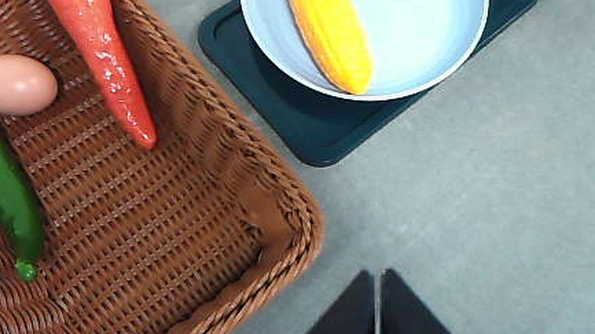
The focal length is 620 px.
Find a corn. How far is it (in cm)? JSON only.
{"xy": [327, 18], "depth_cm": 48.7}
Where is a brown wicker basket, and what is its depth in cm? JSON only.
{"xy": [177, 238], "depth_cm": 43.7}
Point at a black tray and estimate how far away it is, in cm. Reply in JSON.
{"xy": [320, 128], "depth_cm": 48.8}
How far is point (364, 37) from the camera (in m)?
0.497
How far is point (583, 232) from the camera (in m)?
0.473
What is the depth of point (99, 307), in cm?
41.6
